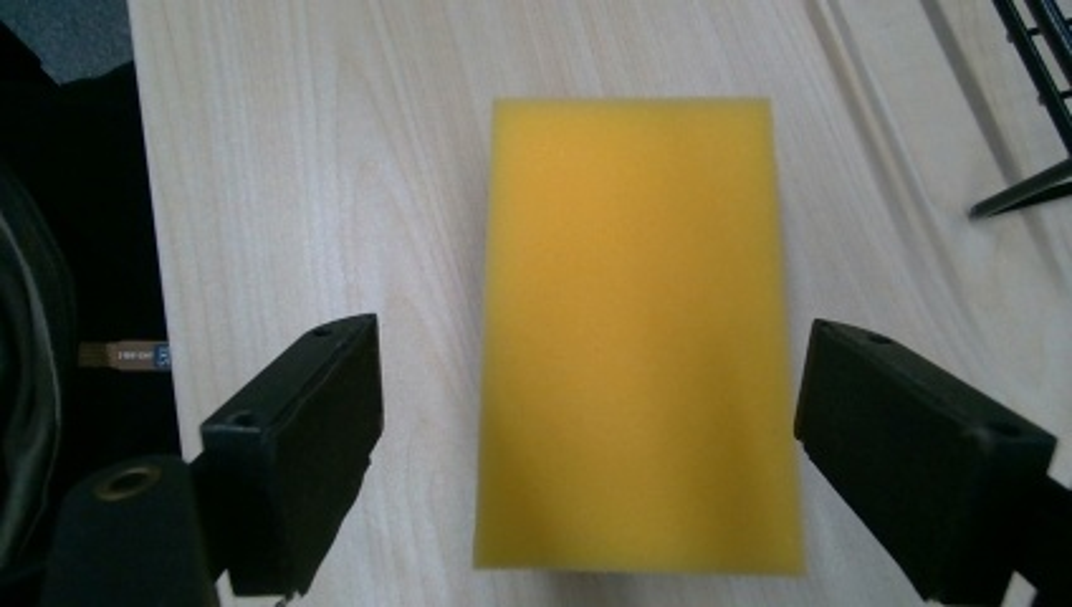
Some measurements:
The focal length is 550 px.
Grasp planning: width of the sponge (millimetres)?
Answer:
67 mm.
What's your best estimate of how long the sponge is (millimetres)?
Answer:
108 mm.
